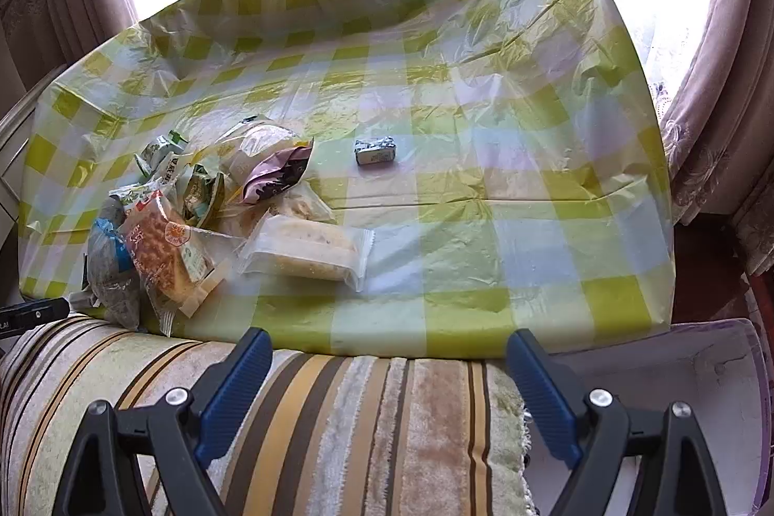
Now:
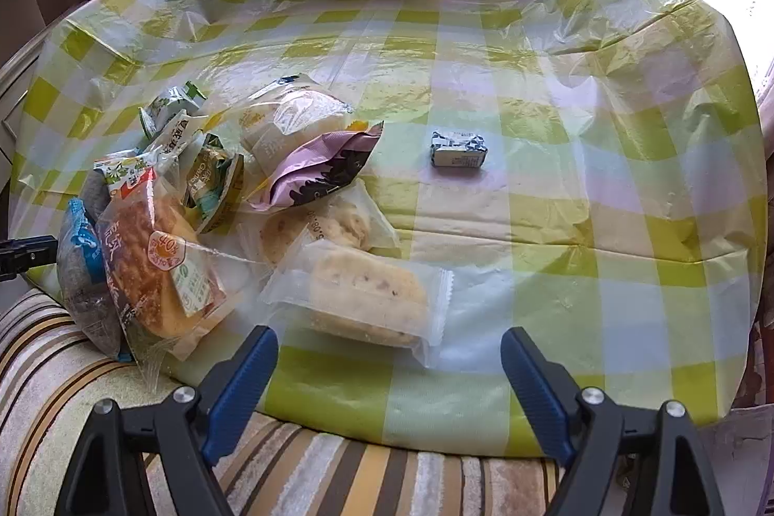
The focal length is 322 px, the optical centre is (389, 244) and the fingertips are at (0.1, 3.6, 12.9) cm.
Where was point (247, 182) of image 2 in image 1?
[227, 192]
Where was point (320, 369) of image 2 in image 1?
[283, 306]
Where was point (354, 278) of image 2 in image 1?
[300, 235]
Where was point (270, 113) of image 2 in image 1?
[238, 144]
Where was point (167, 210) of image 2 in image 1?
[174, 216]
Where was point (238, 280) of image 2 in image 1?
[225, 256]
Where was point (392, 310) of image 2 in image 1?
[327, 252]
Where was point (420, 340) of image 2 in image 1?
[348, 271]
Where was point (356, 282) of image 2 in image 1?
[301, 238]
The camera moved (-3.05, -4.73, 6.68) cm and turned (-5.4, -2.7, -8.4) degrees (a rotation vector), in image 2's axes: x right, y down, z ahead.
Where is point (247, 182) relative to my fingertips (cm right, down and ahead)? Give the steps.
In image 1: (227, 192)
Lens distortion: too large to triangulate
Depth ≈ 17.0 cm
Right of the camera ≈ -8.2 cm
Down from the camera ≈ -3.6 cm
Offset = (right, down, depth) - fingertips = (-8.2, -3.6, 17.0) - (0.1, 3.6, 12.9) = (-8.3, -7.2, 4.1) cm
Is that point where the fingertips would close? no
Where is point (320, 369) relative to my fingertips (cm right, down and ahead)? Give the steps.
In image 1: (283, 306)
Lens distortion: small
Without the rotation = (283, 306) rotated by (5.4, 2.7, 8.4) degrees = (295, 260)
Shift in y = 260 - 369 = -109 px
Pixels from centre = 260 - 244 = 16 px
Depth = (focal length · move down - pixels from centre · move ahead) / shift = (322 · (-4.73) - 16 · 6.68) / (-109) = (-1523.06 - 106.88) / (-109) = -1629.94 / (-109) = 15.0 cm
Right of the camera ≈ -3.5 cm
Down from the camera ≈ 6.3 cm
Offset = (right, down, depth) - fingertips = (-3.5, 6.3, 15.0) - (0.1, 3.6, 12.9) = (-3.6, 2.7, 2.1) cm
Is that point where the fingertips would close? no
